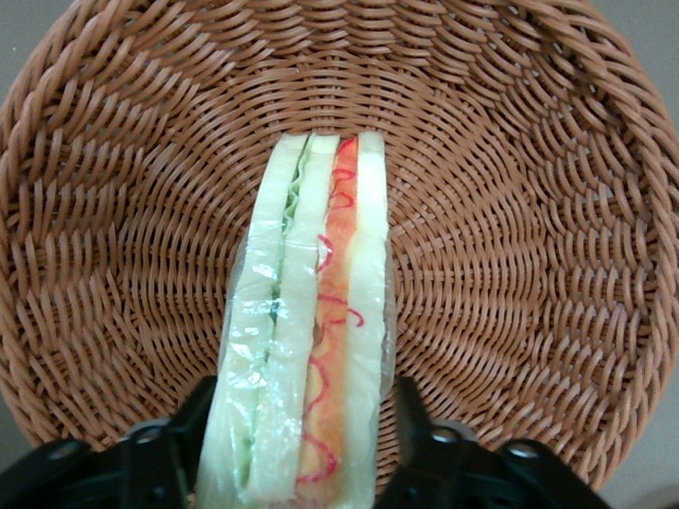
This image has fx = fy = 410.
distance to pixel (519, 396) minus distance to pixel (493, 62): 1.6 inches
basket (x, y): (552, 265)
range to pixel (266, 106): 7.6 inches
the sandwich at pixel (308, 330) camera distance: 5.0 inches
